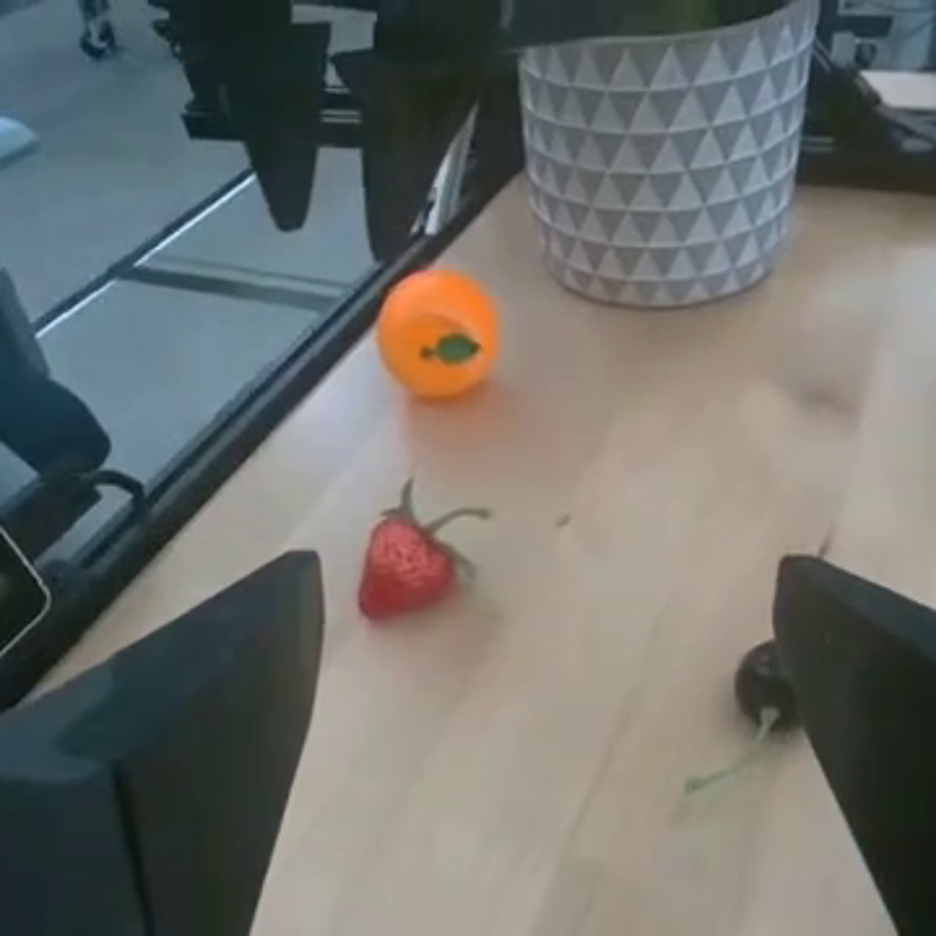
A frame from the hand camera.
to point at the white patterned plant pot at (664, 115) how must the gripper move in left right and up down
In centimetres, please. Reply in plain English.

Needs 6.6 cm right and 6.8 cm up to point at the white patterned plant pot.

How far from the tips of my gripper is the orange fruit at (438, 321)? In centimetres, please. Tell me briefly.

approx 25.4 cm

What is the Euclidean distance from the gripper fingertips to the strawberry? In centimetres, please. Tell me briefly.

roughly 17.1 cm

